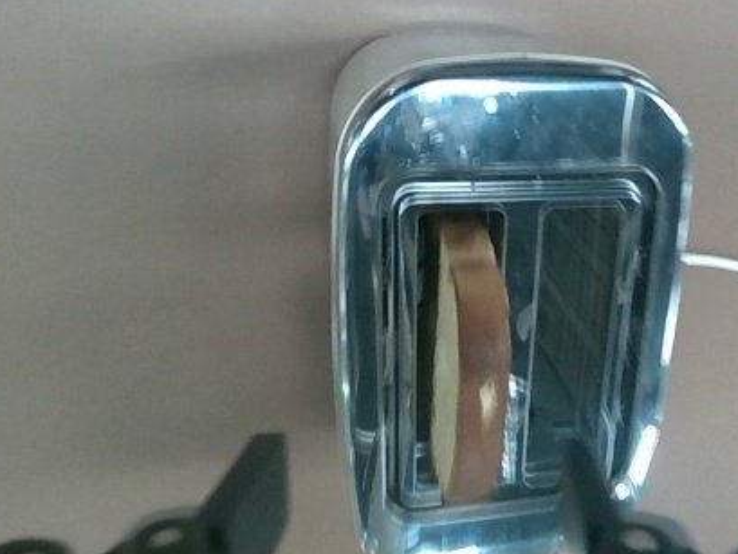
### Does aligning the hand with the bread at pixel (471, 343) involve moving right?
Yep.

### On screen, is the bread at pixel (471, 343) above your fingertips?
Yep.

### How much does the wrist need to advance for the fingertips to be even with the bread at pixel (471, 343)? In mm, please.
Approx. 90 mm.

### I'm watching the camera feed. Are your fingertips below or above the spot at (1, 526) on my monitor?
Above.

